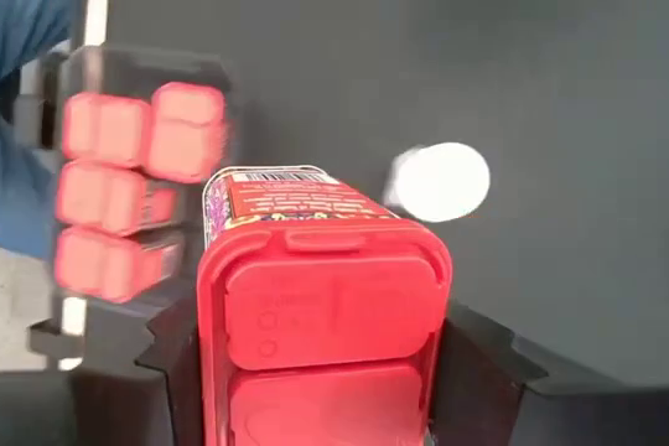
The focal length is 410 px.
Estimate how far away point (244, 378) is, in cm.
7.3
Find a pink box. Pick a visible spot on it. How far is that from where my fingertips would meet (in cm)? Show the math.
Where the fingertips would meet: pixel (321, 293), depth ~ 10.9 cm
Pink box: pixel (320, 314), depth ~ 7.1 cm
Ahead = object depth - fingertip depth = 7.1 - 10.9 = -3.8 cm
Right of the fingertips ~ -0.4 cm
Down from the fingertips ~ -0.3 cm
Distance = sqrt(ahead**2 + right**2 + down**2) = sqrt((-3.8)**2 + (-0.4)**2 + (-0.3)**2) = 3.8 cm
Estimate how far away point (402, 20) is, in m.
0.33
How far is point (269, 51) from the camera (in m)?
0.35
